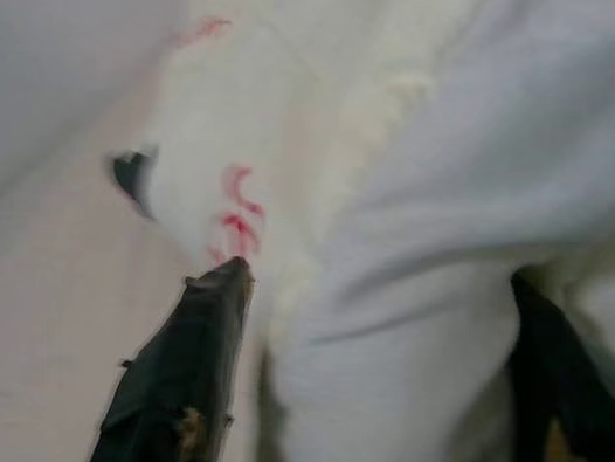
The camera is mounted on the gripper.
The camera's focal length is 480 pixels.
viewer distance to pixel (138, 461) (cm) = 6
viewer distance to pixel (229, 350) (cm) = 8
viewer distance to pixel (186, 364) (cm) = 7
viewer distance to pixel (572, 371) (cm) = 7
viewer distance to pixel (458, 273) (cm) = 7
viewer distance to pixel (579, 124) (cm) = 7
